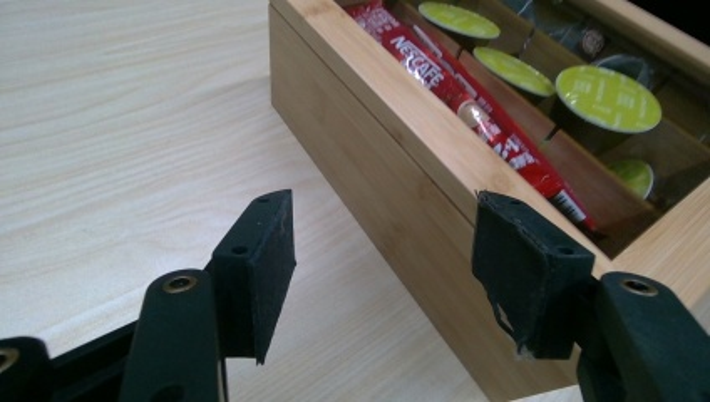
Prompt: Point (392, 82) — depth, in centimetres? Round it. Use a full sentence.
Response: Seen from the camera, point (392, 82) lies at a depth of 16 cm.

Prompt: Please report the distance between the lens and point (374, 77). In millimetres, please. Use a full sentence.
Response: Seen from the camera, point (374, 77) lies at a depth of 157 mm.

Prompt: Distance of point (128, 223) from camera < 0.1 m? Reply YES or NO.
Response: NO

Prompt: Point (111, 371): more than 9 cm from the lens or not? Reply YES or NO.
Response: NO

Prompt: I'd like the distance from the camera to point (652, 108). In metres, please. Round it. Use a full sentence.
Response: In camera coordinates, point (652, 108) has a depth of 0.19 m.

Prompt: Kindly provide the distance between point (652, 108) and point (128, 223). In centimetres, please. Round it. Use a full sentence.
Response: Going straight from point (652, 108) to point (128, 223) covers 28 cm.

